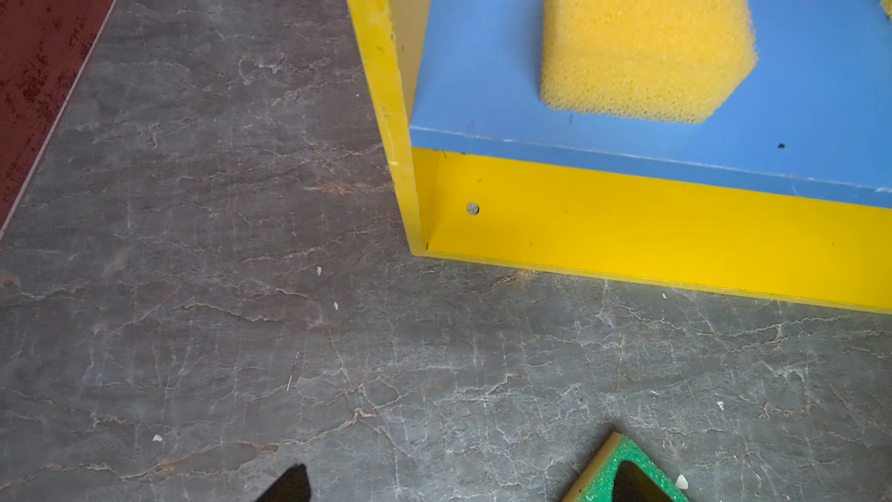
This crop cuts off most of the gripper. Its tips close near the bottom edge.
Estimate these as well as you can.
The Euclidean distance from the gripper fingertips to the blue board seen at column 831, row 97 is 8.1 inches.
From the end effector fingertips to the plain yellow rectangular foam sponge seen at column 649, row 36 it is 5.7 inches.
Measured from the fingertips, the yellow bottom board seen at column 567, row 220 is 8.7 inches away.
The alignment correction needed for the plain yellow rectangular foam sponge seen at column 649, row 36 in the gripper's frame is 2.5 inches to the right and 4.0 inches up.
